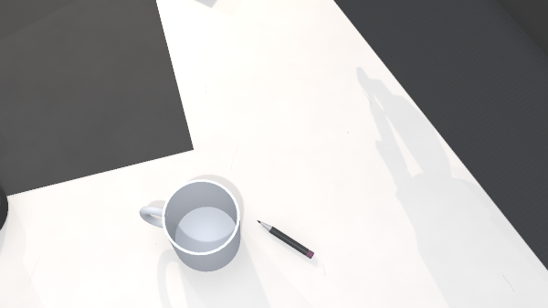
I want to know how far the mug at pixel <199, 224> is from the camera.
763mm.

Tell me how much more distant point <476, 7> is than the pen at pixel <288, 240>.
1218mm.

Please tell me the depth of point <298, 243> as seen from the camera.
756mm.

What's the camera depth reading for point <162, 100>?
829mm.

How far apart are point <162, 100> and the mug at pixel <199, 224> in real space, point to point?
195mm.

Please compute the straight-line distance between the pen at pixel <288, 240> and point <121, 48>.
380mm.

